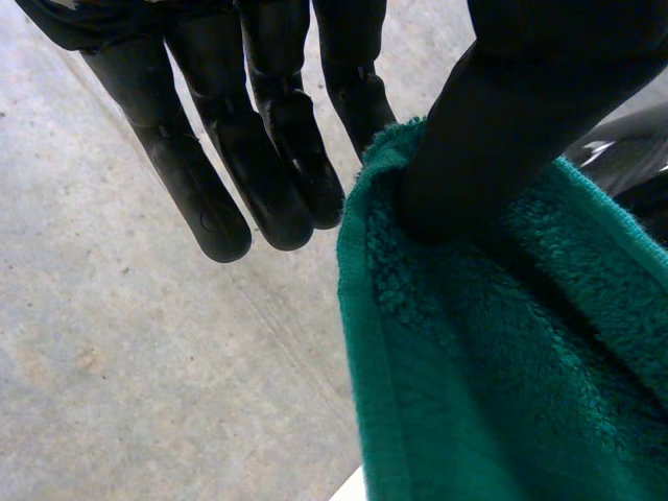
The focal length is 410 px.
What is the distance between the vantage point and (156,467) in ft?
1.936

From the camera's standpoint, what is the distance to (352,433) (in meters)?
0.699

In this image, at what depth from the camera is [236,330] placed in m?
0.672

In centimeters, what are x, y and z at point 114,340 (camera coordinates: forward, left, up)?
(60.7, 32.9, -12.9)

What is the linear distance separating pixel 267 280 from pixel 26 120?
449 mm

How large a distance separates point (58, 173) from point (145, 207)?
0.440 ft

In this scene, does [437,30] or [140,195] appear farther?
[437,30]

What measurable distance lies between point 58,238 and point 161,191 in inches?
6.48

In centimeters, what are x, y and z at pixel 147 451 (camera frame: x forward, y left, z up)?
(59.1, 27.2, -28.7)

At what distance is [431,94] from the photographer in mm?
932

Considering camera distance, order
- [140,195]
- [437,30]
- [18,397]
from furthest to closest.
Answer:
1. [437,30]
2. [140,195]
3. [18,397]

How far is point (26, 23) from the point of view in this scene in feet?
2.174

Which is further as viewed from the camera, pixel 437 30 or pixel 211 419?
pixel 437 30

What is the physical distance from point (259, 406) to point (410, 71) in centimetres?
77.2

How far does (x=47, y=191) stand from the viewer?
620 millimetres

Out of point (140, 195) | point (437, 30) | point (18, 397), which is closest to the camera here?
point (18, 397)

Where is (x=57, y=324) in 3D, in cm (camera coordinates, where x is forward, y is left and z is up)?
(58.8, 40.1, -10.1)

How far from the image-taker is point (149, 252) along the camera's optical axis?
652 mm

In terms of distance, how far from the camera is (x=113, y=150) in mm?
666

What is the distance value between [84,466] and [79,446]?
27 mm

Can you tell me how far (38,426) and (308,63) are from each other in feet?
2.533

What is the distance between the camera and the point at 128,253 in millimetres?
641

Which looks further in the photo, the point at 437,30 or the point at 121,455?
the point at 437,30
